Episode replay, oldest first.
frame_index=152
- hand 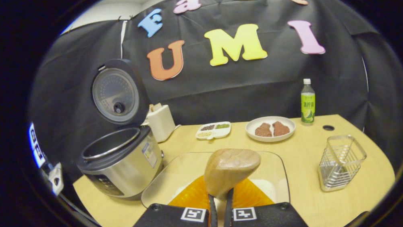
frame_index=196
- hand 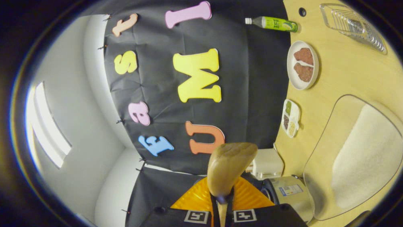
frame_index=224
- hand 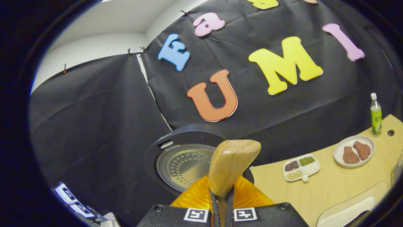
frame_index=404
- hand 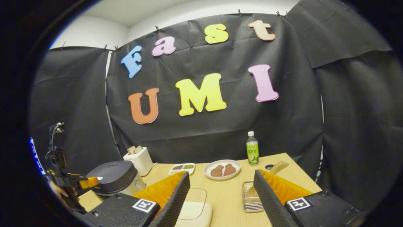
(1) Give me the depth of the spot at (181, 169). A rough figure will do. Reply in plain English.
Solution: It's 744mm away.
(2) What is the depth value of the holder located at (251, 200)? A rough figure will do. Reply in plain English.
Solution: The camera is 271mm from the holder located at (251, 200).
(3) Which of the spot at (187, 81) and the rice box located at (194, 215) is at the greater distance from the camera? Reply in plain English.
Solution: The spot at (187, 81), it's more distant.
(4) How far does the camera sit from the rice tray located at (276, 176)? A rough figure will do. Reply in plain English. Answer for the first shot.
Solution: The camera is 240mm from the rice tray located at (276, 176).
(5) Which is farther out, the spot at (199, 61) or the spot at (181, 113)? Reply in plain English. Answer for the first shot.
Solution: The spot at (181, 113) is the farther one.
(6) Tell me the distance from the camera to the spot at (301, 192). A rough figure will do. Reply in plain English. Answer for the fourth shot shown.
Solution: Roughly 61mm.
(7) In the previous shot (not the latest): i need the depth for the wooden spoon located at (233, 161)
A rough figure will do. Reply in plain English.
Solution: About 89mm from the camera.
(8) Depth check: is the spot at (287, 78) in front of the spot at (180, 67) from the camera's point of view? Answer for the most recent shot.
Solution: yes
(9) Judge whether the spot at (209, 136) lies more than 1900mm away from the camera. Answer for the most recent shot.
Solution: no
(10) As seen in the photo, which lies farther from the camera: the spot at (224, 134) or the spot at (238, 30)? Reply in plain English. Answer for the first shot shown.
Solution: The spot at (238, 30), by depth.
